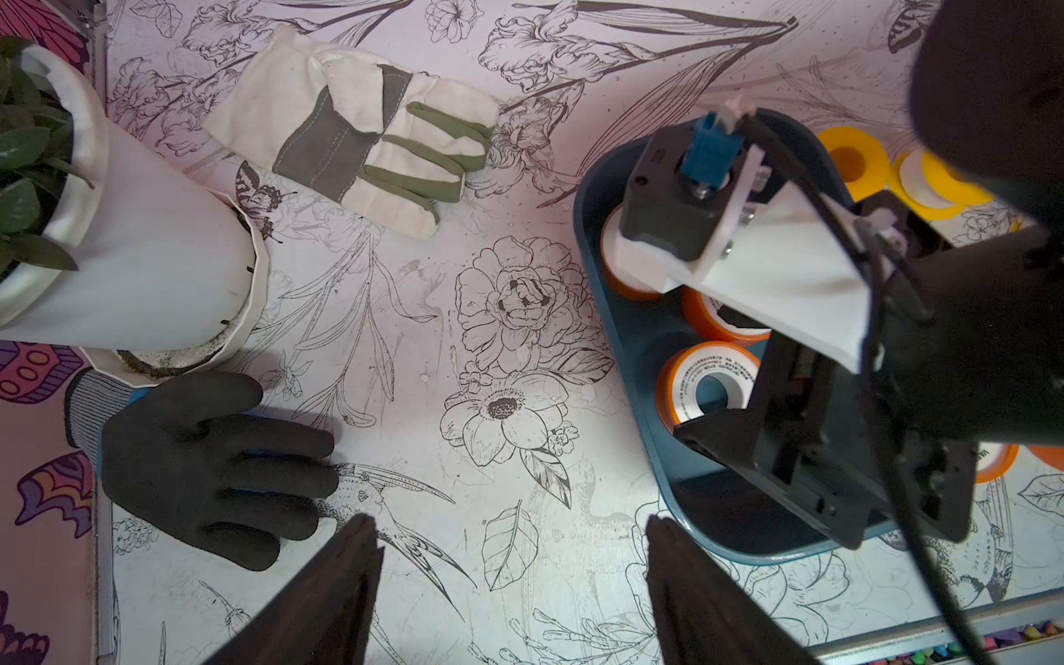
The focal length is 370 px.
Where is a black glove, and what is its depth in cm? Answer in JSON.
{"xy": [223, 474], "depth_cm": 27.2}
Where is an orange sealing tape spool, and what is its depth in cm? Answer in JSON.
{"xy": [722, 361], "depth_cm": 25.4}
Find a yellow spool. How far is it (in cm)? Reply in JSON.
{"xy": [855, 148], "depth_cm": 27.4}
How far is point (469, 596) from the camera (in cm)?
26.9
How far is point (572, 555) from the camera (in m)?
0.268
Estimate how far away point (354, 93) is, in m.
0.341
